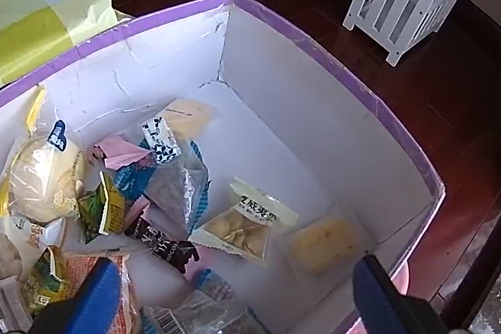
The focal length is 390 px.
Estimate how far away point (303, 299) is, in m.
0.30
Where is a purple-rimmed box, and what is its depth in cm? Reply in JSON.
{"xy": [297, 126], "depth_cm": 34.8}
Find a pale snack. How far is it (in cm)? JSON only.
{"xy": [241, 232], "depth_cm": 30.5}
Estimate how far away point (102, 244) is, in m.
0.29
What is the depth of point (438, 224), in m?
0.89
